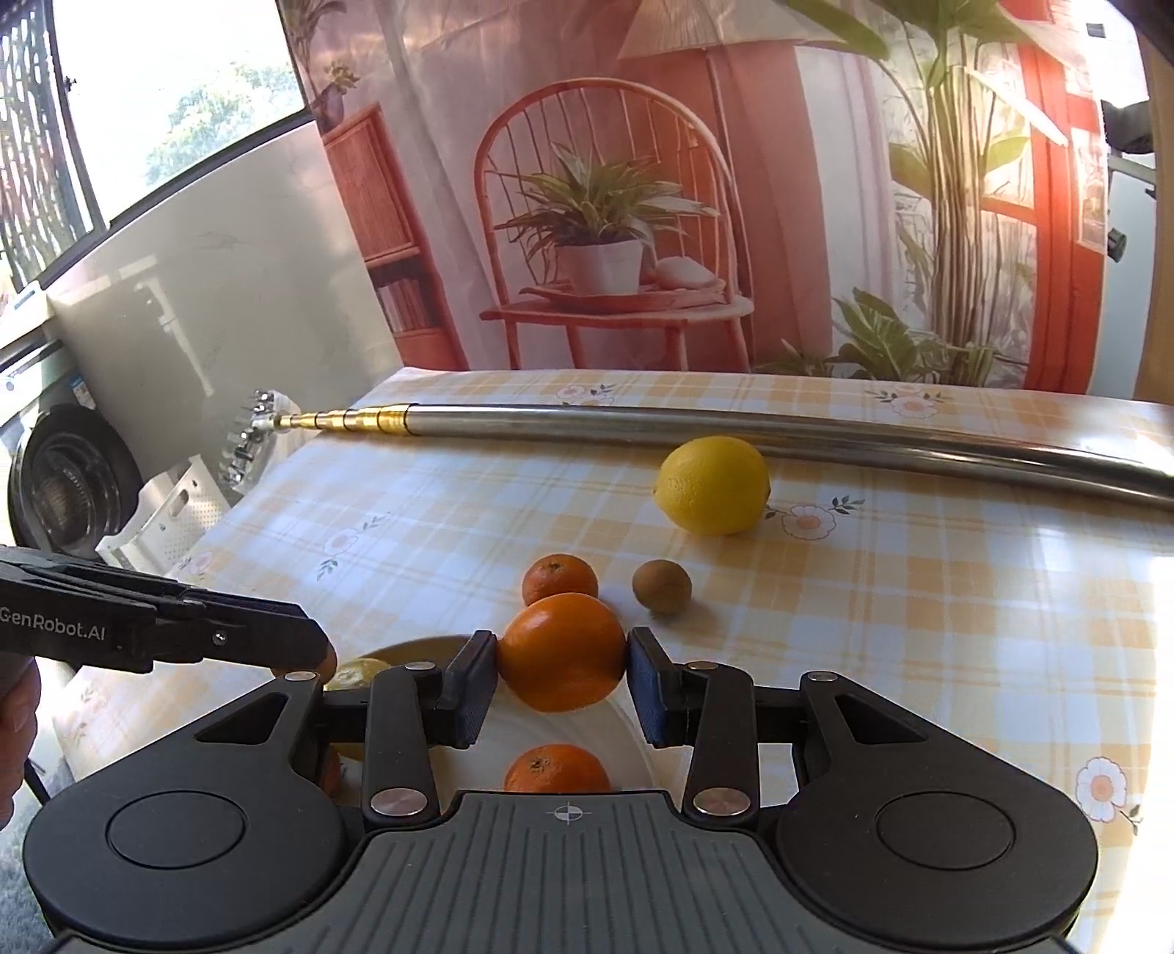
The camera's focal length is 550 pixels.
With only the camera's flash lighting them and equally reflective surfaces, which should I tell someone will look brighter, the yellow fruit seen at (711, 485) or the small orange seen at (564, 770)?
the small orange
Suppose a person claims the small orange seen at (564, 770) is closer to the lens than the yellow fruit seen at (711, 485). Is that person wrong or right?
right
Sorting by position in the frame with the lowest in the image listed first, which of the yellow fruit seen at (711, 485) or the small orange seen at (564, 770) comes first?
the small orange
